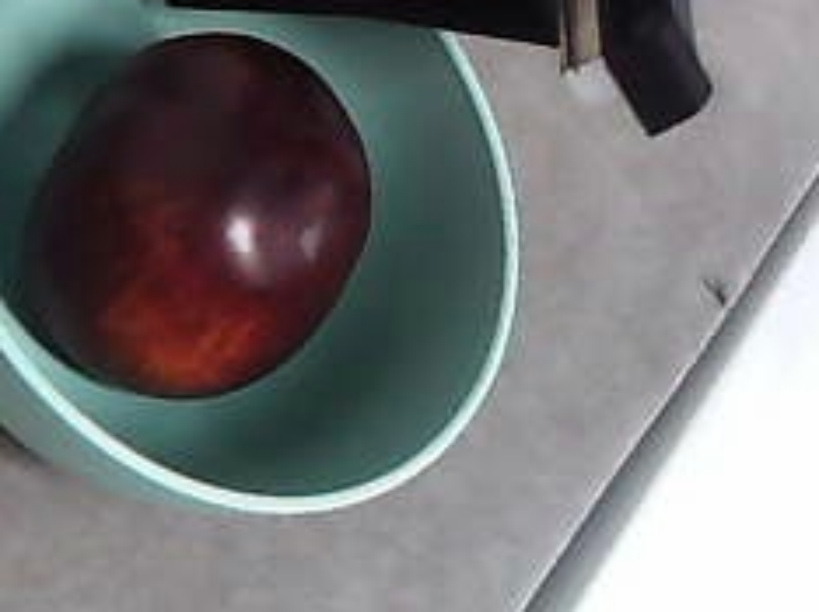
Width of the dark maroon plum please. 5.5 centimeters
